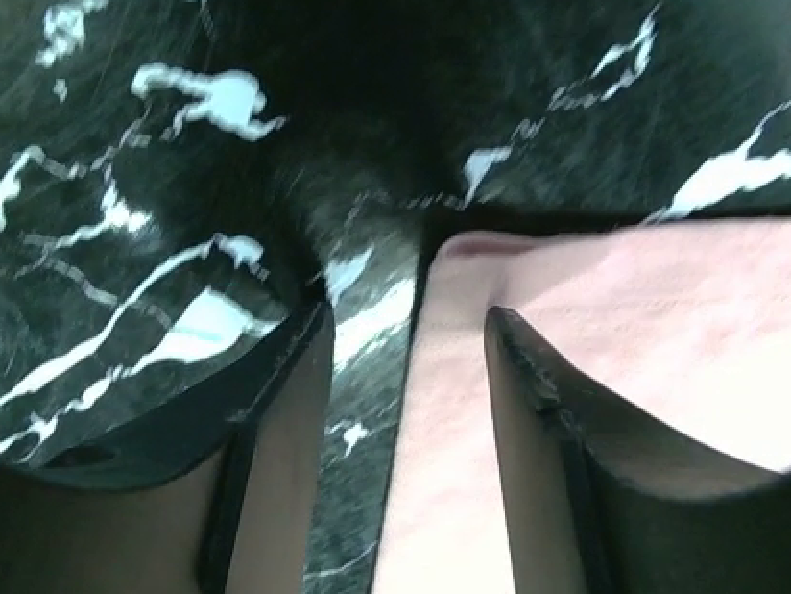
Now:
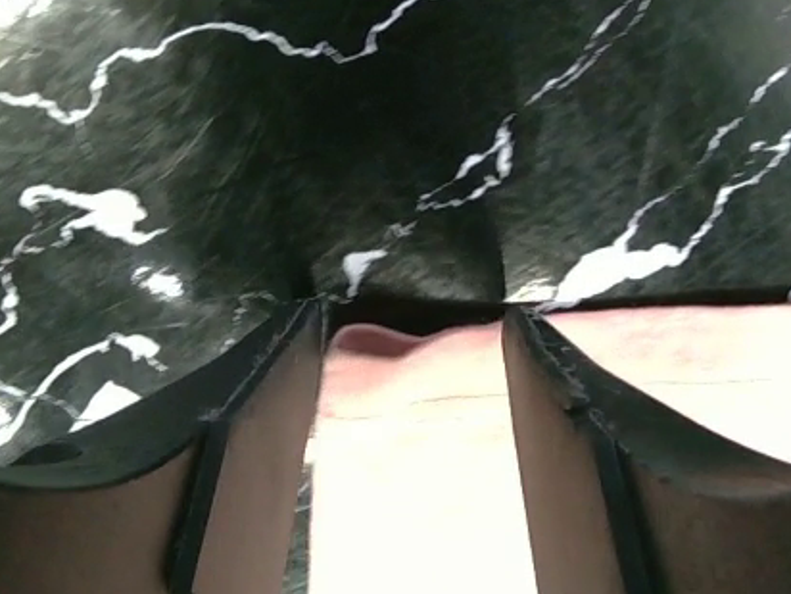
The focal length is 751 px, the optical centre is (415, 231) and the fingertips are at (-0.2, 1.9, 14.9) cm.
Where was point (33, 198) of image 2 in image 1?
[145, 83]
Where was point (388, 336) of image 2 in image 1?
[498, 245]
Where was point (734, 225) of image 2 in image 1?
out of view
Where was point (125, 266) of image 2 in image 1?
[238, 160]
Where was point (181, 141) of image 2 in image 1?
[312, 21]
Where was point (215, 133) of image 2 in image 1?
[350, 13]
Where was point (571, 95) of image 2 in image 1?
out of view
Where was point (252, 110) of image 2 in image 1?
out of view
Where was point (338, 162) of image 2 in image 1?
[475, 51]
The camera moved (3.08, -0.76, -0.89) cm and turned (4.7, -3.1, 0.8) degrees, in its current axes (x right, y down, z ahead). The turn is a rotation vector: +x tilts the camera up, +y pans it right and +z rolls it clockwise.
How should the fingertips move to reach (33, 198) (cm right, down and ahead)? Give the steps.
Same point in image 1: (145, 83)
Lens distortion: small
Without the rotation = (145, 83) rotated by (-4.7, 3.1, -0.8) degrees = (192, 152)
Parallax in x = 192 - 33 = 159 px
Pixels from centre = 192 - 415 = -223 px
Depth = (focal length * move right - pixels from centre * move ahead) / parallax = (751 * 3.08 - (-223) * (-0.89)) / 159 = (2313.08 - 198.47) / 159 = 2114.61 / 159 = 13.3 cm
Right of the camera = (x - centre x) * depth / focal length = (33 - 415) * 13.3 / 751 = -6.8 cm
Down from the camera = (y - centre y) * depth / focal length = (198 - 231) * 13.3 / 751 = -0.6 cm
Offset = (right, down, depth) - fingertips = (-6.8, -0.6, 13.3) - (-0.2, 1.9, 14.9) = (-6.6, -2.5, -1.6) cm
Between the fingers? no
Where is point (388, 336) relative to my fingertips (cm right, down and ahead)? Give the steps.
Same point in image 1: (498, 245)
Lens distortion: small
Without the rotation = (498, 245) rotated by (-4.7, 3.1, -0.8) degrees = (541, 306)
Parallax in x = 541 - 388 = 153 px
Pixels from centre = 541 - 415 = 126 px
Depth = (focal length * move right - pixels from centre * move ahead) / parallax = (751 * 3.08 - 126 * (-0.89)) / 153 = (2313.08 - (-112.14)) / 153 = 2425.22 / 153 = 15.9 cm
Right of the camera = (x - centre x) * depth / focal length = (388 - 415) * 15.9 / 751 = -0.6 cm
Down from the camera = (y - centre y) * depth / focal length = (336 - 231) * 15.9 / 751 = 2.2 cm
Offset = (right, down, depth) - fingertips = (-0.6, 2.2, 15.9) - (-0.2, 1.9, 14.9) = (-0.4, 0.3, 1.0) cm
Between the fingers? yes
